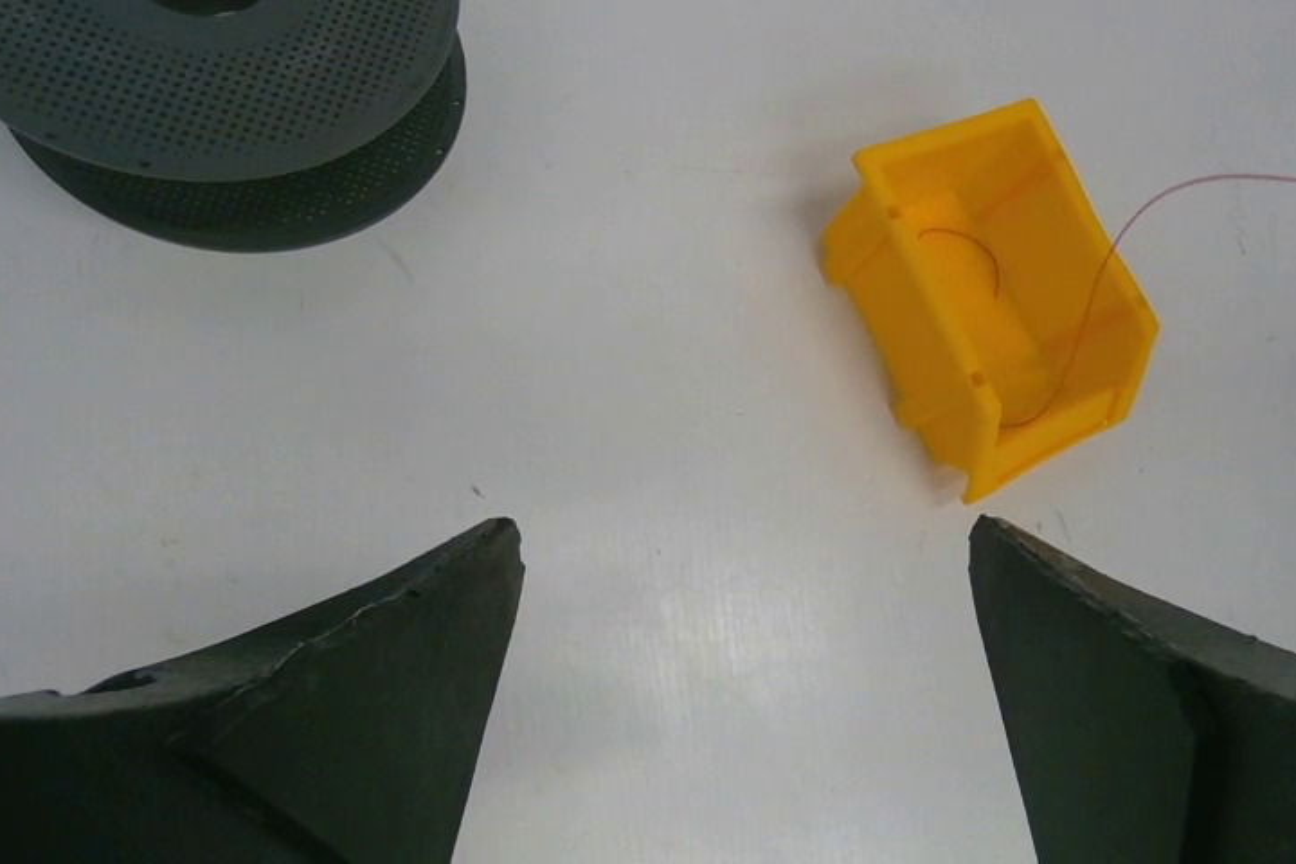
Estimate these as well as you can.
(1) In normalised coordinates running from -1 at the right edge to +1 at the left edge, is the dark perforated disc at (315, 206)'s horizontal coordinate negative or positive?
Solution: Positive.
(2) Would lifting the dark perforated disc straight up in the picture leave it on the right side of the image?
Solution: No.
